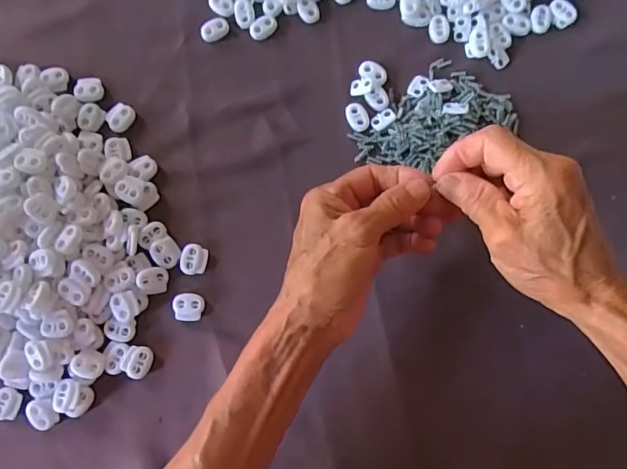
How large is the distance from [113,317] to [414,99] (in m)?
0.274

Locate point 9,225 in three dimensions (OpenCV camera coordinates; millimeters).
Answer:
(-212, -6, 342)

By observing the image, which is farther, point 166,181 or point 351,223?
point 166,181

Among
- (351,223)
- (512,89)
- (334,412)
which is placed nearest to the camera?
(351,223)

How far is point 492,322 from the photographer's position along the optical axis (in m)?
0.347

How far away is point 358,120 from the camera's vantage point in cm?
37.2

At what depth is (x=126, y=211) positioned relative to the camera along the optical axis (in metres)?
0.361

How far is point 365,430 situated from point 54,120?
32.1cm

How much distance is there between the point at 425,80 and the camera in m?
0.375

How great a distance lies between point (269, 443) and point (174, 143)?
22.6 centimetres

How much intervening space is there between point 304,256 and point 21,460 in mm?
254

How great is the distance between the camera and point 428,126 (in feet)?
1.196

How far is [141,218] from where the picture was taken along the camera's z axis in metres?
0.361

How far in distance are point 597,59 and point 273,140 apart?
260mm

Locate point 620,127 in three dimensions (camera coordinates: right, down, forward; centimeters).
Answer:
(23.6, -8.2, 37.8)

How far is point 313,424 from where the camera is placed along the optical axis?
34.1cm

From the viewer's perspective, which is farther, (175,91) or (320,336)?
(175,91)

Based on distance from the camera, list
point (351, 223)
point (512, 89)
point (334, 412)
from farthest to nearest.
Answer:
point (512, 89) > point (334, 412) > point (351, 223)

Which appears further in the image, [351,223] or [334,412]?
[334,412]

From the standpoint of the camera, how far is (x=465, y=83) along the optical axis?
37.4 centimetres

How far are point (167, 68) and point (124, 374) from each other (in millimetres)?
233

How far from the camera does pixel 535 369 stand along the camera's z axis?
345 mm

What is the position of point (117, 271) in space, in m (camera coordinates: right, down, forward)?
(-0.139, 0.026, 0.348)
